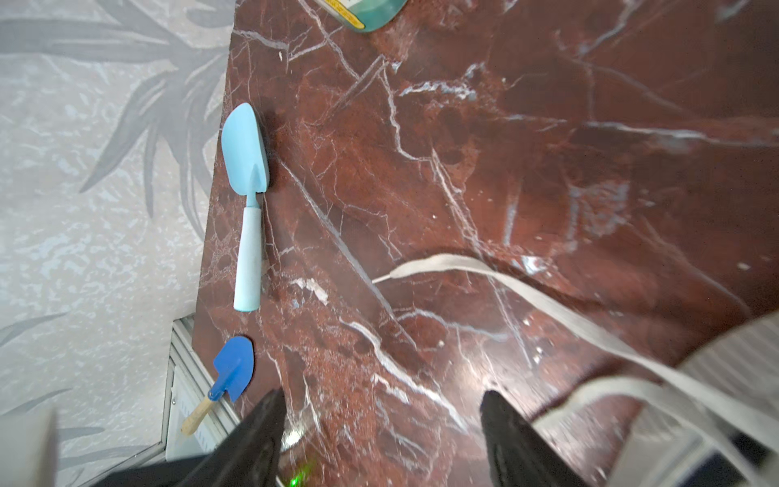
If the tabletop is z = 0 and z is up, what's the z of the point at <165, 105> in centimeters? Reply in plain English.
Its height is 3.4 cm.
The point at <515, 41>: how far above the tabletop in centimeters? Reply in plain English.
Its height is 0.0 cm.
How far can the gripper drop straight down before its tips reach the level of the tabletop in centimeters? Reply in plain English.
The drop is 10.7 cm.
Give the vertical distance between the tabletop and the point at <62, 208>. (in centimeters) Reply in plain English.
Its height is 12.3 cm.
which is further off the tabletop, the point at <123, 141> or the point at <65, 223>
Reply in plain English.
The point at <65, 223> is higher.
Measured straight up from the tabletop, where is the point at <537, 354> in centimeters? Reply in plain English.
It's 0.0 cm up.
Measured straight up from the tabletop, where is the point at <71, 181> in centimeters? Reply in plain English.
It's 11.5 cm up.
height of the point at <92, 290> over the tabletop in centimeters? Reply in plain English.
Its height is 9.8 cm.
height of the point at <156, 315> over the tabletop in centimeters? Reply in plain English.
It's 2.4 cm up.
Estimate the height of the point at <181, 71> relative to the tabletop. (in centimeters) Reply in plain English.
Its height is 2.1 cm.
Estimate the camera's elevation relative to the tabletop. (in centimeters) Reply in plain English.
The camera is at 18.0 cm.
